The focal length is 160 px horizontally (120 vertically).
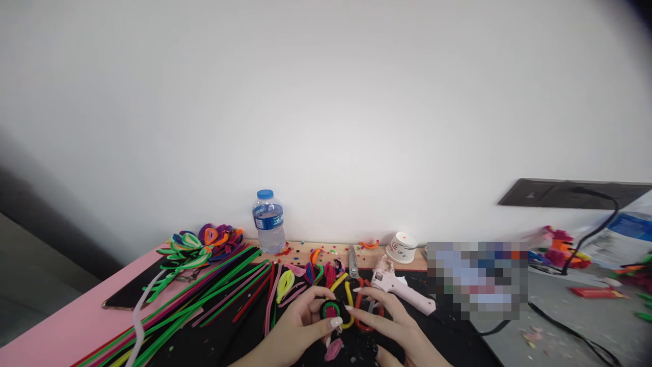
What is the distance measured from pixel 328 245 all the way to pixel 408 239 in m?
0.21

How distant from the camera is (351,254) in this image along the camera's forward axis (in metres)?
0.41

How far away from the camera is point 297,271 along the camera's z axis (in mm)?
356

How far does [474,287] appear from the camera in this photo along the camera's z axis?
0.34 metres

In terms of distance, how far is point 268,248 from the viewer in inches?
15.91

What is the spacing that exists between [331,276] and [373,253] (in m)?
0.15

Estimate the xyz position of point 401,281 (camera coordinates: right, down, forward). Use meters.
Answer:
(0.155, 0.267, 0.331)

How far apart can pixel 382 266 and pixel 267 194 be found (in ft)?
1.07

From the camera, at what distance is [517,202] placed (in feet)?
1.16

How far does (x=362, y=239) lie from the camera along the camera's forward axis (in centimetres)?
45.4

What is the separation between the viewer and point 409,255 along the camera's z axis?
394 mm

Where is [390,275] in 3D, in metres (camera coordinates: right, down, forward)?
(0.135, 0.256, 0.338)

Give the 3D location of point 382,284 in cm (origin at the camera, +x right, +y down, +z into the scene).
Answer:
(11.1, 26.3, 31.8)

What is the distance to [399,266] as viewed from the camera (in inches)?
15.26

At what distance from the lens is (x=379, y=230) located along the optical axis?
435 mm
